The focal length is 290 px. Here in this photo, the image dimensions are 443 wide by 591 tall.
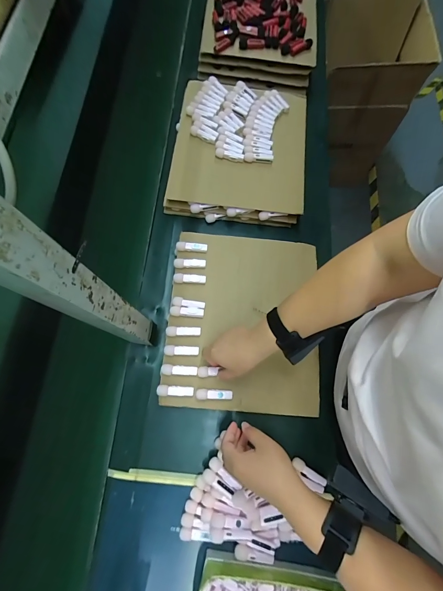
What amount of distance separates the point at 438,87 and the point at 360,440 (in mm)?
2226

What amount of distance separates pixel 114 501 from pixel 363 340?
48.5cm

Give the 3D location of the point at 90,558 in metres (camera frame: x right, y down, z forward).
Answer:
(-0.219, 0.441, 0.489)

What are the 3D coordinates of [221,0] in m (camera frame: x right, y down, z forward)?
(0.001, -0.783, 0.775)

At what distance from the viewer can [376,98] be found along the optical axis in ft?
3.498

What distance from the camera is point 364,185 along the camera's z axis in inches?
59.41

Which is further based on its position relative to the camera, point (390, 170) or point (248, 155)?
point (390, 170)

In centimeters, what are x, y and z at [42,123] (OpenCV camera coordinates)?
(-56.7, -54.4, 92.6)

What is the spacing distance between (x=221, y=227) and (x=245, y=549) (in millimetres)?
595

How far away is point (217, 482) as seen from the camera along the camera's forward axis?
0.477 meters

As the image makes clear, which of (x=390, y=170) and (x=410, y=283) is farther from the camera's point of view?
(x=390, y=170)

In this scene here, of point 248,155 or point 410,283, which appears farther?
point 248,155

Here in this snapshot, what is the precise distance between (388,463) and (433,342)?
0.482 ft

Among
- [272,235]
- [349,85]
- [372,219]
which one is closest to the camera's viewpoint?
[272,235]

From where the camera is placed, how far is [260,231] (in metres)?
0.660

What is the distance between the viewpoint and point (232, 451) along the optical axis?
0.408 m

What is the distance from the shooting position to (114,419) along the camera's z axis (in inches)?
21.62

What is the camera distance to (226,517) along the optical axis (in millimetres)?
470

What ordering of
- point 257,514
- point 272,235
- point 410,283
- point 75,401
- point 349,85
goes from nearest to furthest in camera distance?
point 410,283
point 257,514
point 75,401
point 272,235
point 349,85

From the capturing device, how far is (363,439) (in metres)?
0.346

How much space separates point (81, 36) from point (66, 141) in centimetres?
31.7

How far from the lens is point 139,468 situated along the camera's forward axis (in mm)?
515

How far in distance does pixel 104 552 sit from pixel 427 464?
1.735ft
